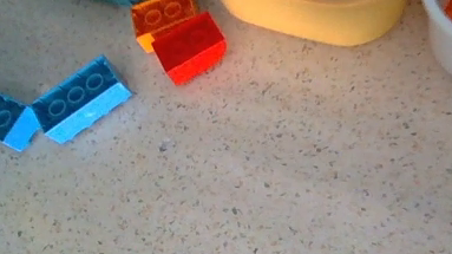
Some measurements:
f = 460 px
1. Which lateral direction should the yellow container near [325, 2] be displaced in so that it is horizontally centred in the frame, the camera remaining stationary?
Left
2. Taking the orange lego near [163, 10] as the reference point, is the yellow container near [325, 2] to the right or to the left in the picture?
Right
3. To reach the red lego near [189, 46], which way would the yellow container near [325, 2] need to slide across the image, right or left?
Left
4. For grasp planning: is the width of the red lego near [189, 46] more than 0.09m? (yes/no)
No
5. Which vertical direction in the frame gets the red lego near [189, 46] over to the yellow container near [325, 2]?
Up
